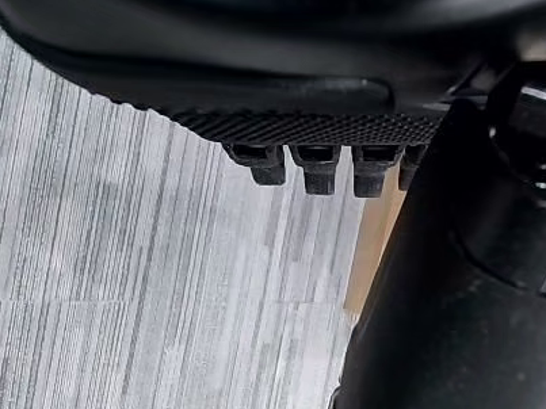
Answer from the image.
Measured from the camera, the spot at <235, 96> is 69 millimetres away.
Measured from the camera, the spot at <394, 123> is 81 millimetres away.
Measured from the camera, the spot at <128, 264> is 728 millimetres away.
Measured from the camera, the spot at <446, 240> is 60 millimetres away.
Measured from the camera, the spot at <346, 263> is 1164 millimetres away.
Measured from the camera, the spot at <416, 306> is 65 millimetres away.
